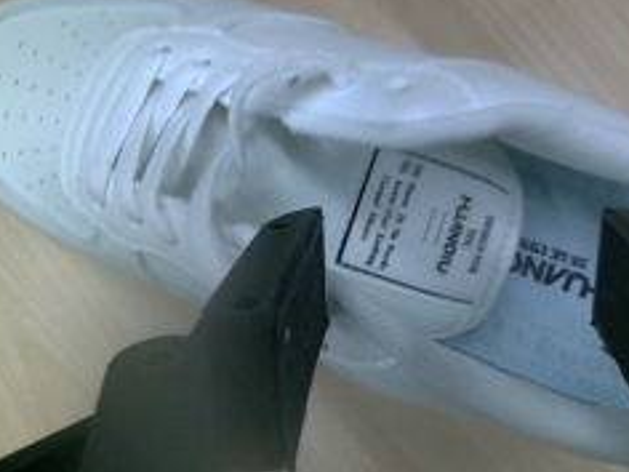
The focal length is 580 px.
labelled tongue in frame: Yes.
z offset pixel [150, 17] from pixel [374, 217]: 0.027 m.
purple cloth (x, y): Not found.
